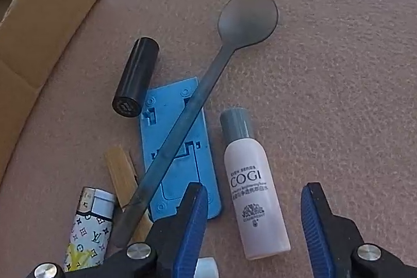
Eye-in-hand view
the white COGI bottle @ column 254, row 190/the black cylinder @ column 136, row 77 farther from lens = The black cylinder
the white COGI bottle @ column 254, row 190 measured width = 1.9 cm
the patterned lighter @ column 89, row 230 observed depth = 14.0 cm
